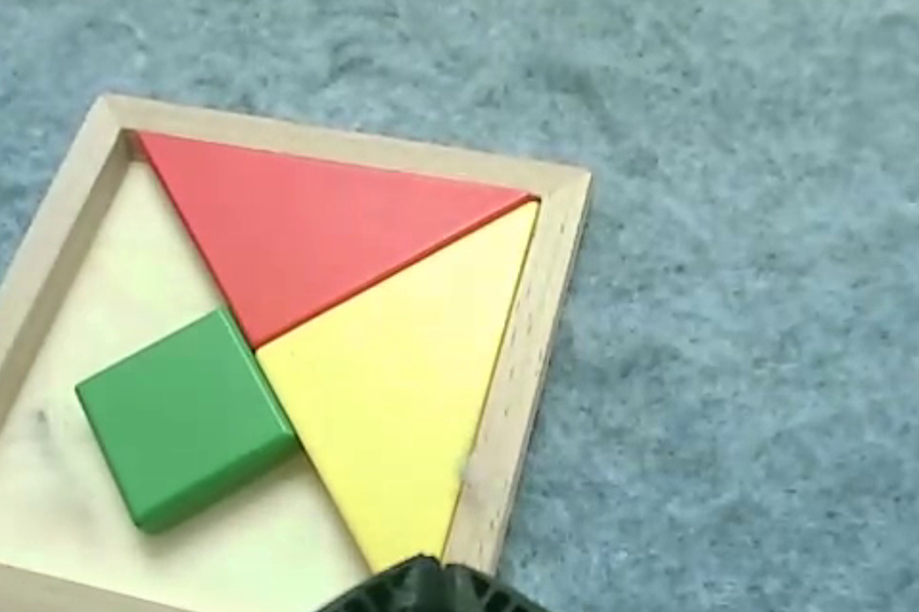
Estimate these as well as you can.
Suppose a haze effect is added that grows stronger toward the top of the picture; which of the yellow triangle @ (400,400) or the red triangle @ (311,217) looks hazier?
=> The red triangle
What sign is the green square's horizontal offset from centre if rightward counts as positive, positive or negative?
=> Negative
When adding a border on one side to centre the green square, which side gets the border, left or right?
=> Left
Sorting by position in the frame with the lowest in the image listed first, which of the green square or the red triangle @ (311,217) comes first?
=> The green square
